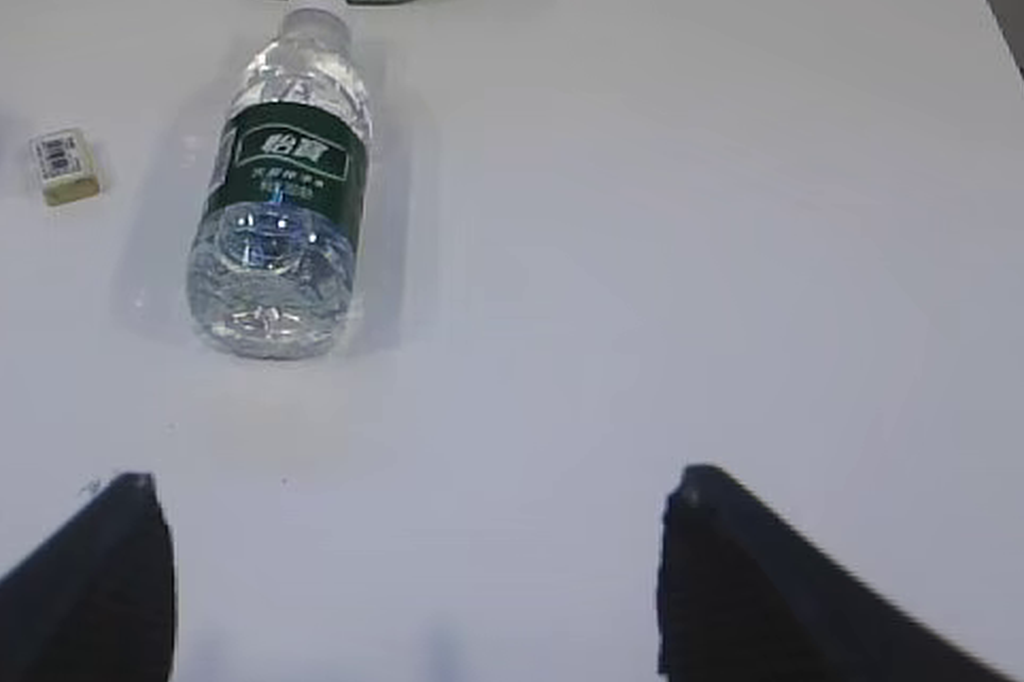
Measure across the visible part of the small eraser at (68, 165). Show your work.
True span ≈ 2.2 cm
Endpoints: (40, 174), (93, 159)
Span in the image = sqrt((93 - 40)^2 + (174 - 159)^2) = 55 px
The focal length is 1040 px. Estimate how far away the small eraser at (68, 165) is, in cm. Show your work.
Depth = focal length * true span / span in the image = 1040 * 2.2 / 55 = 41.6 cm
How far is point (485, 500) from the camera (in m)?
0.360
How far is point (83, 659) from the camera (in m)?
0.090
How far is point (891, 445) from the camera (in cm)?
37.3
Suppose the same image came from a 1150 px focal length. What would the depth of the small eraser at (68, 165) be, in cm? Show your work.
Depth = focal length * true span / span in the image = 1150 * 2.2 / 55 = 46.0 cm
